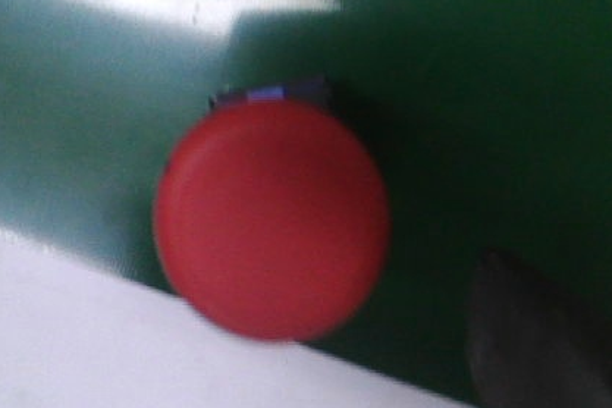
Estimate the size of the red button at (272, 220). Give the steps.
Actual span ≈ 4.0 cm
Opposite edges: (272, 102), (272, 339)
Span in pixels = 339 - 102 = 237 px
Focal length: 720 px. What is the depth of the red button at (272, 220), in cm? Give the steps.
Distance from the camera = focal length * actual span / span in pixels = 720 * 4.0 / 237 = 12.2 cm
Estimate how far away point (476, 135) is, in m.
0.184
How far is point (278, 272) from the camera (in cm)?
12.1
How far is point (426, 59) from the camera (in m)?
0.184
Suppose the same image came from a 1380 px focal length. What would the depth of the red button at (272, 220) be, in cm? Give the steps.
Distance from the camera = focal length * actual span / span in pixels = 1380 * 4.0 / 237 = 23.3 cm
